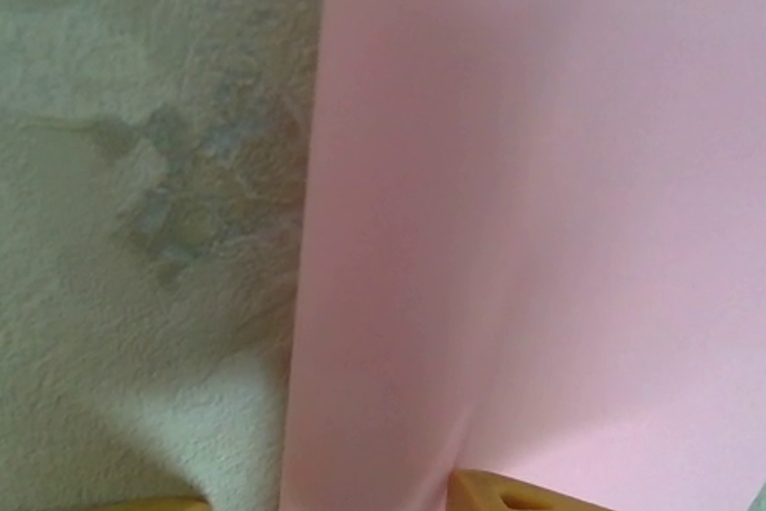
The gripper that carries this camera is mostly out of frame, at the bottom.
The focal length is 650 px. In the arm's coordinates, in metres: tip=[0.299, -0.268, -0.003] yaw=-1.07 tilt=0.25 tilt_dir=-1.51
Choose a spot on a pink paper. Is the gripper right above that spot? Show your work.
Pink paper: pixel (563, 171)
Going straight down, the gripper lands at: (312, 502)
Gap right in the picture ≈ 0.027 m
Gap up in the picture ≈ 0.050 m
Picture right, in the arm's axes = (cos(yaw), sin(yaw)) = (cos(-1.07), sin(-1.07)) = (0.480, -0.877)
Picture up, in the arm's axes = (-sin(yaw), cos(yaw)) = (0.877, 0.480)
Move = gap right × picture right + gap up × picture up = 0.027 × (0.480, -0.877) + 0.050 × (0.877, 0.480) = (0.057, 0.000) m
Goal = tip + move = (0.299, -0.268) + (0.057, 0.000) = (0.356, -0.268) m
Distance to move = √(0.057² + 0.000²) = 0.057 m
Lined up (within 0.02 m)? 0.057 ≥ 0.02, so no
